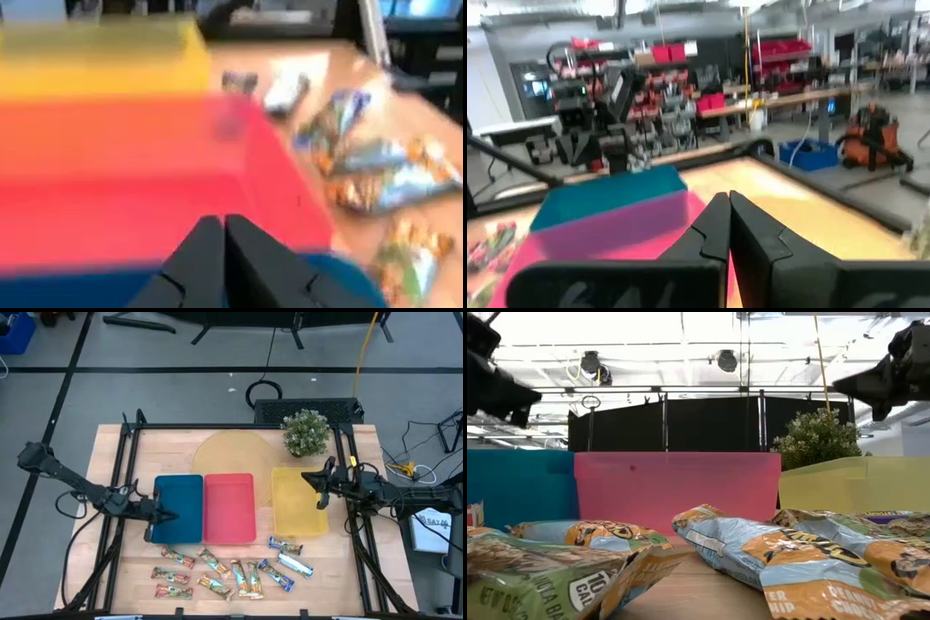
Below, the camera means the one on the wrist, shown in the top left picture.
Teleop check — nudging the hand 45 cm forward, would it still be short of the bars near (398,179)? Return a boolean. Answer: false
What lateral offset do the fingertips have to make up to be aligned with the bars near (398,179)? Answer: Probably 16.2 cm to the right.
